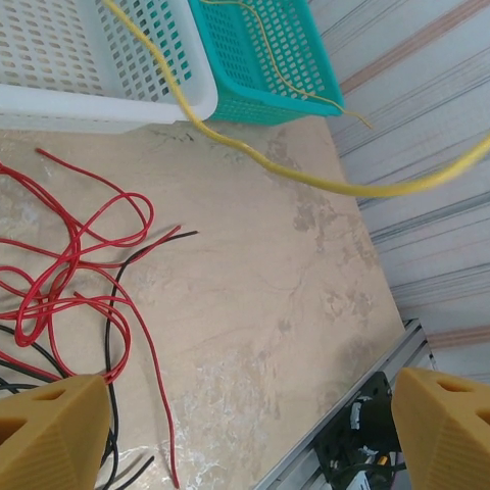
If the white basket seen at (x=51, y=65) were picked up and set down at the teal basket seen at (x=253, y=97), it would have traveled across the image to the right.
The vertical direction in the image that takes the gripper away from the white basket seen at (x=51, y=65) is down.
